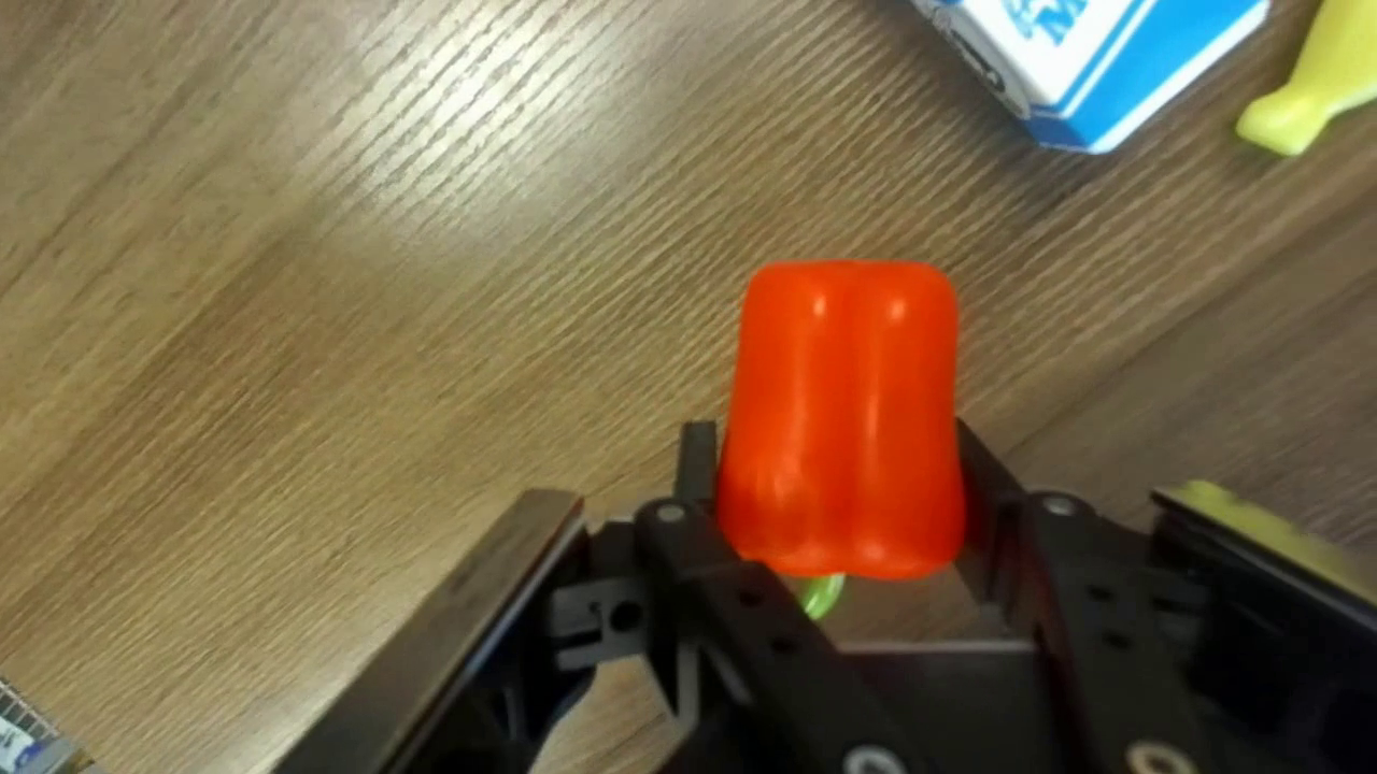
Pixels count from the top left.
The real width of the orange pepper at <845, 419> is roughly 42 millimetres.
